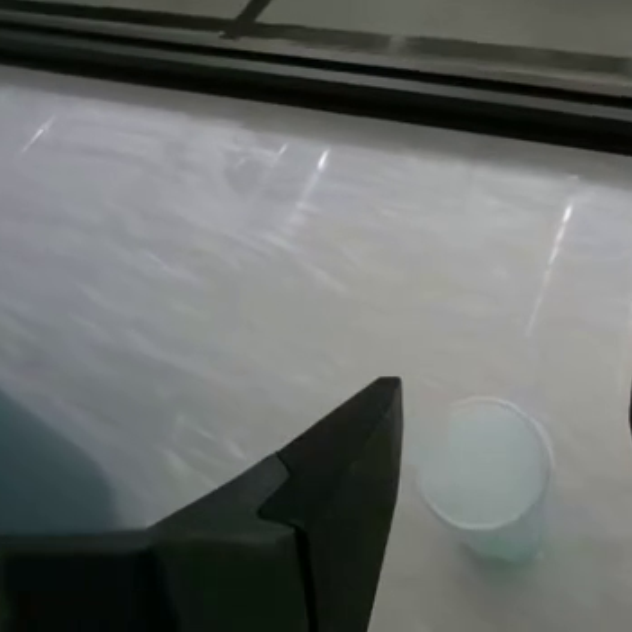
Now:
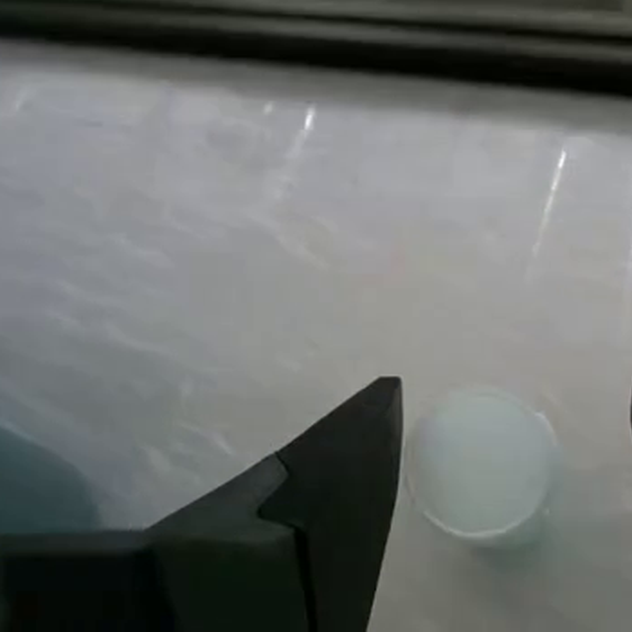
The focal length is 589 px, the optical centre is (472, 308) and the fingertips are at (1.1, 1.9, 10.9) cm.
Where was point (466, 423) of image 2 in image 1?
[468, 428]
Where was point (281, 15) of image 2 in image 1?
[303, 63]
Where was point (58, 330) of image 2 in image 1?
[85, 337]
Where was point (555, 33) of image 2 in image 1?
[563, 91]
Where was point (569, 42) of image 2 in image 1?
[576, 99]
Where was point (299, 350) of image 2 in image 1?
[312, 362]
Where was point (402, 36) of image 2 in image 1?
[417, 86]
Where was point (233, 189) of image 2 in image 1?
[251, 217]
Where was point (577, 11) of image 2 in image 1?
[583, 72]
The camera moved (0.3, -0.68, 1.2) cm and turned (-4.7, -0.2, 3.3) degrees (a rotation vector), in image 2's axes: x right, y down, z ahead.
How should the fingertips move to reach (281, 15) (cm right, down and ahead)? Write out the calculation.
Same point in image 1: (303, 63)
Lens distortion: small
With the camera's turn undone = (303, 63) rotated by (4.7, 0.2, -3.3) degrees = (283, 15)
Parallax in x = 283 − 281 = 2 px, too small to triangulate
Depth by eye ≈ 24.6 cm
Right of the camera ≈ -8.1 cm
Down from the camera ≈ -12.4 cm
Offset = (right, down, depth) − fingertips = (-8.1, -12.4, 24.6) − (1.1, 1.9, 10.9) = (-9.2, -14.3, 13.7) cm
Between the fingers? no
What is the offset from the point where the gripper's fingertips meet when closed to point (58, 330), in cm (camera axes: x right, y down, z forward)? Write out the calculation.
Same point in image 1: (85, 337)
Lens distortion: small
With the camera's turn undone = (85, 337) rotated by (4.7, 0.2, -3.3) degrees = (90, 311)
Parallax in x = 90 − 58 = 32 px
Pixels from centre = 90 − 472 = -382 px
Depth = (focal length × move right − pixels from centre × move ahead) / parallax = (589 × 0.3 − (-382) × 1.2) / 32 = (176.7 − (-458.4)) / 32 = 635.1 / 32 = 19.8 cm
Right of the camera ≈ -14.1 cm
Down from the camera ≈ 0.8 cm
Offset = (right, down, depth) − fingertips = (-14.1, 0.8, 19.8) − (1.1, 1.9, 10.9) = (-15.2, -1.1, 8.9) cm
Between the fingers? no
